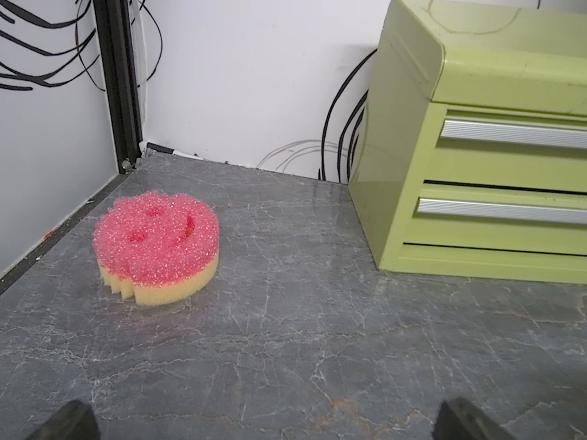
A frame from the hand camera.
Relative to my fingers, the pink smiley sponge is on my left.
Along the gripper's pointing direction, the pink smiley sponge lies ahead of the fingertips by 191 millimeters.
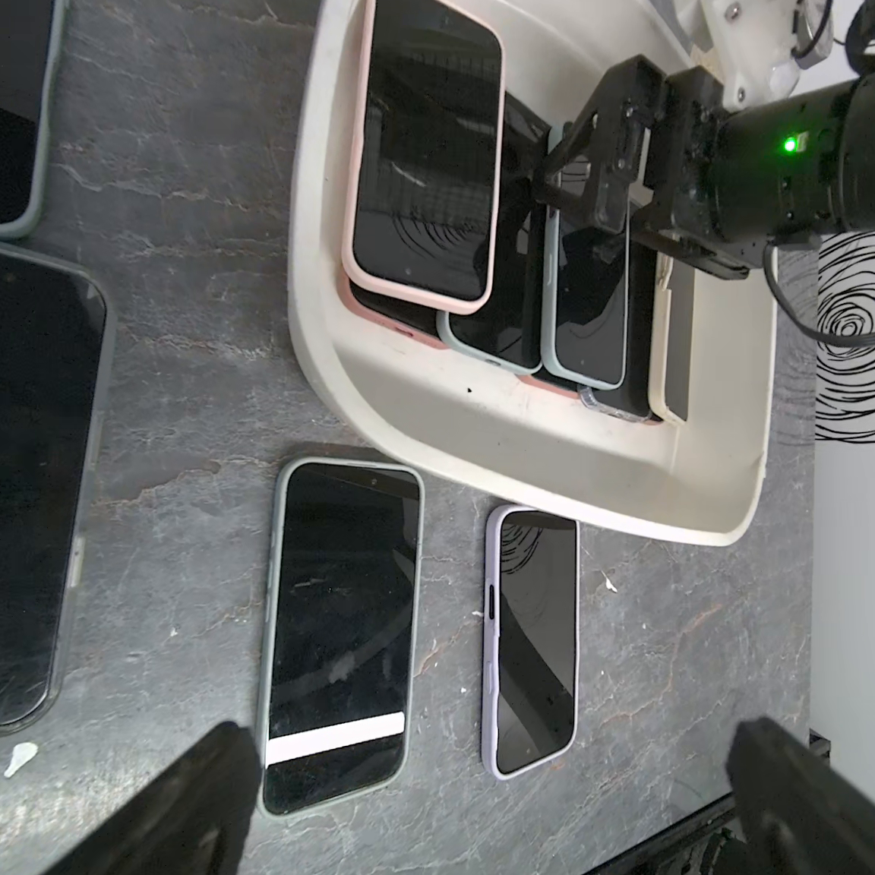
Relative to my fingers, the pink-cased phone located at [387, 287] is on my left.
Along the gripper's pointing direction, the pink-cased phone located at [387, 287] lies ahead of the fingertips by 185 millimeters.
